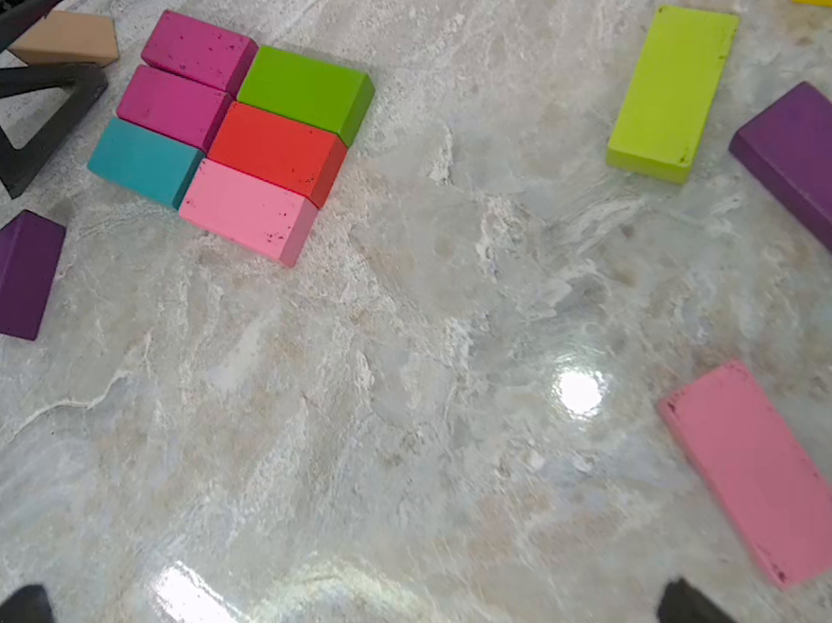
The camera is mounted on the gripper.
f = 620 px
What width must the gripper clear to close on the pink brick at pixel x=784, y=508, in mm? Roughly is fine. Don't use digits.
twenty-nine millimetres

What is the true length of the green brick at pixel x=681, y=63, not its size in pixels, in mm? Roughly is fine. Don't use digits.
sixty-three millimetres

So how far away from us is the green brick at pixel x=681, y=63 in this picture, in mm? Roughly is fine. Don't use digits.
two hundred thirty-three millimetres

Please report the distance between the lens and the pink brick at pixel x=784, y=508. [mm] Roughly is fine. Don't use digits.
one hundred eighty-nine millimetres

